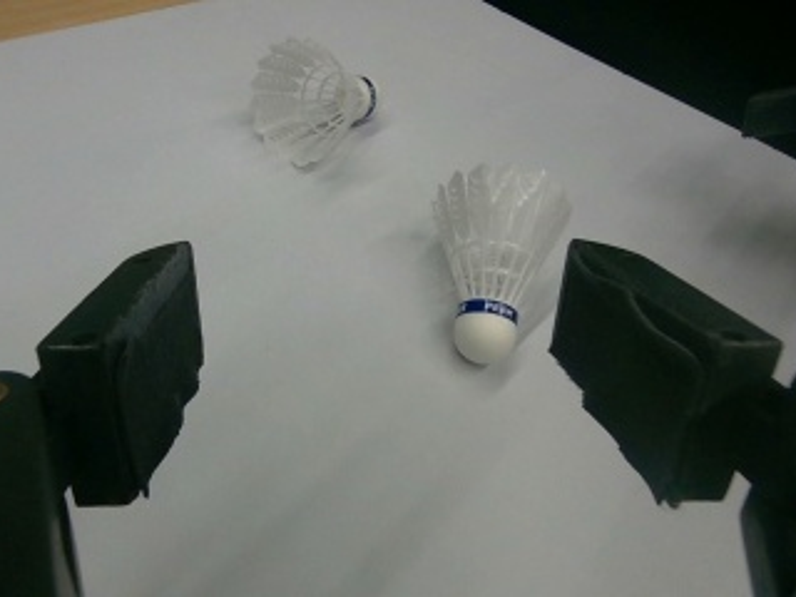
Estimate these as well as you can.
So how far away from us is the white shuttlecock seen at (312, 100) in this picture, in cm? approximately 31.0 centimeters
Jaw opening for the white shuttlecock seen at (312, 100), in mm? approximately 58 millimeters
